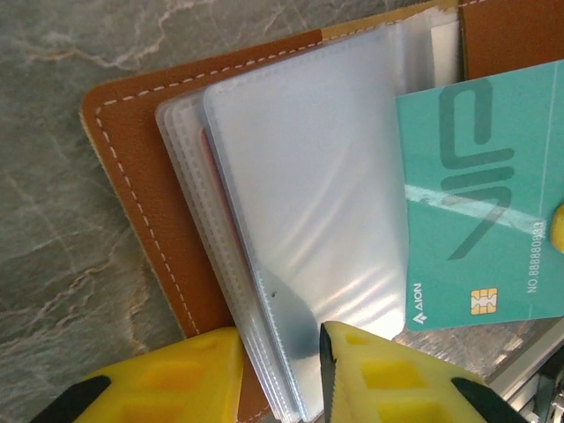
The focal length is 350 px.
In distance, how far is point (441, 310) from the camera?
118 mm

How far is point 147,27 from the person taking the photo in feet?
0.222

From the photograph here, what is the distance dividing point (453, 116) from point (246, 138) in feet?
0.188

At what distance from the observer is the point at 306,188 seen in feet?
0.263

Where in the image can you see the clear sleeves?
(308, 194)

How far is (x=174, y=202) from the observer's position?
0.076 meters

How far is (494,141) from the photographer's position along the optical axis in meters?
0.095

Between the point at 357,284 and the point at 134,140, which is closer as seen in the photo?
the point at 134,140

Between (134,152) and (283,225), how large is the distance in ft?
0.116

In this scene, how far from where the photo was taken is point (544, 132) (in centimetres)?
9.4

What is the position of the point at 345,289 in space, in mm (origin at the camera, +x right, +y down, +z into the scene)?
(19, 21, 96)

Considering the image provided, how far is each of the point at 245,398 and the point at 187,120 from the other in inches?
3.15

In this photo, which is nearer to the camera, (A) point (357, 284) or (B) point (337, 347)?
(B) point (337, 347)

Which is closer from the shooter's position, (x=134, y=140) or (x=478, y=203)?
(x=134, y=140)

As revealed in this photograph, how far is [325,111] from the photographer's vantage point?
78 millimetres

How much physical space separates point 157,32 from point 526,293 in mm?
135

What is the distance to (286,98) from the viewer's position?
2.82 inches

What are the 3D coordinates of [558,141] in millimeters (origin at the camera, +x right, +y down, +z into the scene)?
(78, -20, 96)

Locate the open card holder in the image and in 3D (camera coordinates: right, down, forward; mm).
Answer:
(132, 176), at (-30, -7, 71)

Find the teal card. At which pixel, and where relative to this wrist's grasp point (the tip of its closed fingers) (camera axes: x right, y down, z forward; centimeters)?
(476, 203), offset (5.8, -3.7, 0.9)
